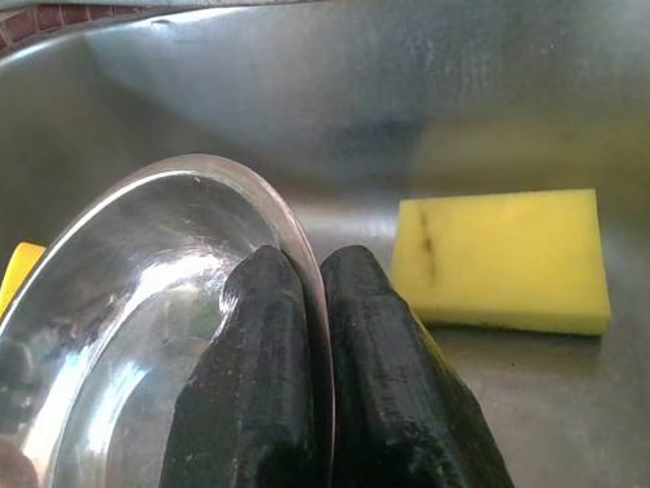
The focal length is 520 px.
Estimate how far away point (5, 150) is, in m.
0.309
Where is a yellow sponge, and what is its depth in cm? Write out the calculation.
Position in the image: (499, 260)
Endpoints: (495, 194), (502, 328)
Size in pixels = √((502 − 495)² + (328 − 194)²) = 134 px
Real size ≈ 6.7 cm
Distance from the camera = focal length × real size ÷ size in pixels = 520 × 6.7 ÷ 134 = 26.0 cm
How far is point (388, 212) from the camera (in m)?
0.292
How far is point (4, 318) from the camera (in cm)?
17.8
